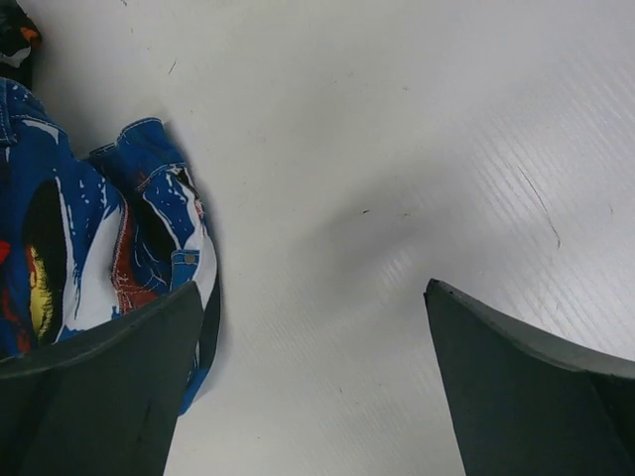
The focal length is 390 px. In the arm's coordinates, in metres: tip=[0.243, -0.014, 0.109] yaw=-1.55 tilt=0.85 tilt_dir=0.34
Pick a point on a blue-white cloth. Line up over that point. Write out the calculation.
Blue-white cloth: at (89, 248)
Where the gripper would land: (369, 258)
Error right in the image: about -0.145 m
Error up in the image: about 0.010 m
Image right, in the arm's axes = (cos(yaw), sin(yaw)) = (cos(-1.55), sin(-1.55)) = (0.021, -1.000)
Image up, in the arm's axes = (-sin(yaw), cos(yaw)) = (1.000, 0.021)
Move = error right * image right + error up * image up = -0.145 * (0.021, -1.000) + 0.010 * (1.000, 0.021) = (0.007, 0.145) m
Target = tip + move = (0.243, -0.014) + (0.007, 0.145) = (0.250, 0.131) m
Length of the move = sqrt(0.007^2 + 0.145^2) = 0.145 m
Already lined up (within 0.02 m)? 0.145 >= 0.02, so no
